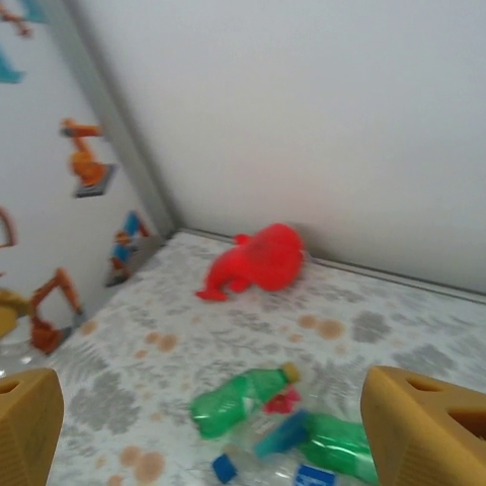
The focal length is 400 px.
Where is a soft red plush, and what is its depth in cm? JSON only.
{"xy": [259, 258], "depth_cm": 71.0}
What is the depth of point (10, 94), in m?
0.75
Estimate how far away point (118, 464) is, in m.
0.59
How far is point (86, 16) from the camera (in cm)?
81.2
